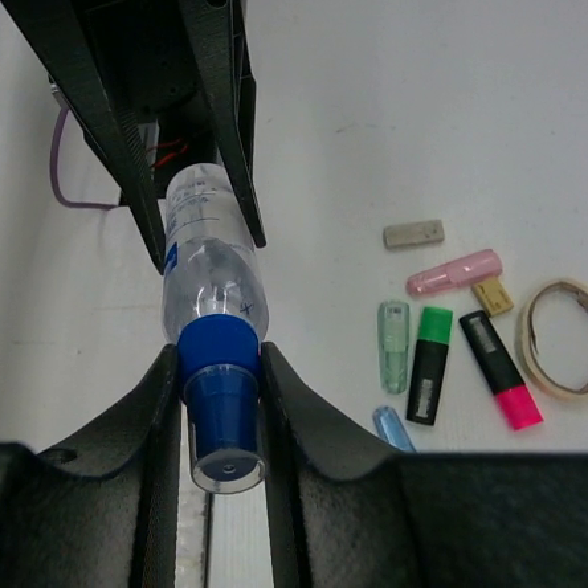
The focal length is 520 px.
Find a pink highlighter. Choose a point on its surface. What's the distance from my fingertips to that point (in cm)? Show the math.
Where the fingertips would meet: at (224, 341), depth ≈ 14.9 cm
Pink highlighter: at (466, 270), depth ≈ 48.0 cm
Ahead = object depth - fingertip depth = 48.0 - 14.9 = 33.1 cm
Right of the fingertips ≈ 22.1 cm
Down from the fingertips ≈ -2.5 cm
Distance = sqrt(ahead^2 + right^2 + down^2) = sqrt(33.1^2 + 22.1^2 + (-2.5)^2) = 39.9 cm
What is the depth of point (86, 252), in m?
0.587
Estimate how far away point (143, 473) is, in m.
0.071
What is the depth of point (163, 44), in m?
0.191
